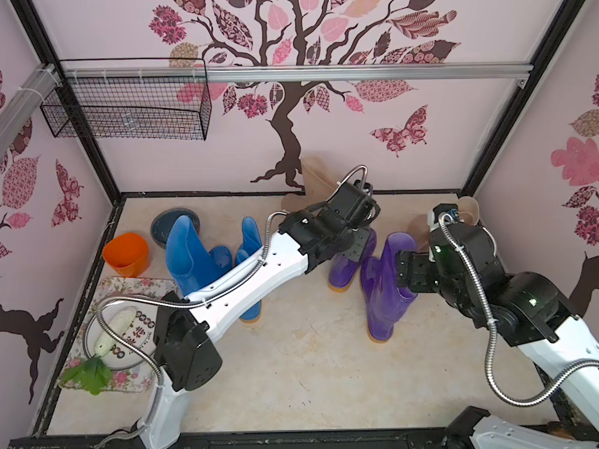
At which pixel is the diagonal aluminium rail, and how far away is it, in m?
(5, 132), 0.725 m
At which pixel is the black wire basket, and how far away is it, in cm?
(157, 109), 81.5 cm
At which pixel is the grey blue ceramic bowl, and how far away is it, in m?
(159, 225), 1.077 m
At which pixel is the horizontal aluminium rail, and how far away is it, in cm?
(106, 74), 92.5 cm
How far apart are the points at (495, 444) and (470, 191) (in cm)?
85.5
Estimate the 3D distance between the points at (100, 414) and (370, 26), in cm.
107.0
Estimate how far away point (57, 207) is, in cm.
95.8
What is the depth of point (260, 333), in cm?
92.8
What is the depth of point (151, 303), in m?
0.463
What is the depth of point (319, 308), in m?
0.965
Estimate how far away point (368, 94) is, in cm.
103.0
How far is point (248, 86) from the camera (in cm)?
100.1
